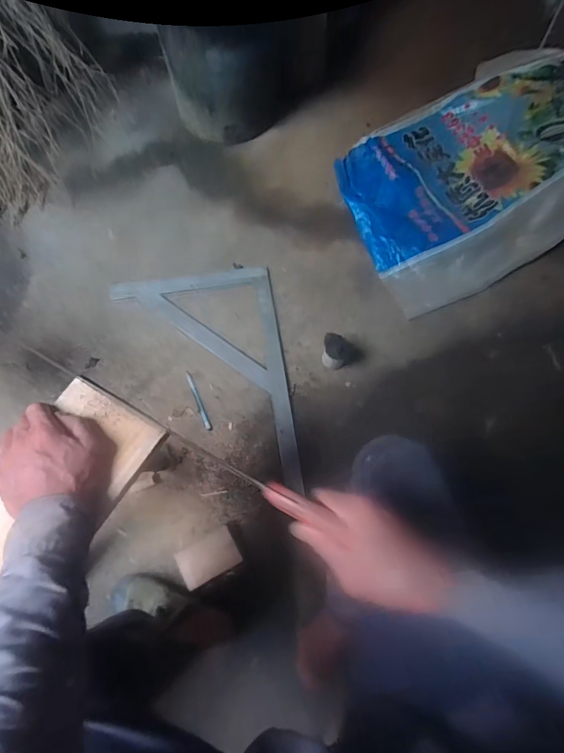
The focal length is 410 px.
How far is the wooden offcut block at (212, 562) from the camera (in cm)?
85.6
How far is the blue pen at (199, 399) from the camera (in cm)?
95.9
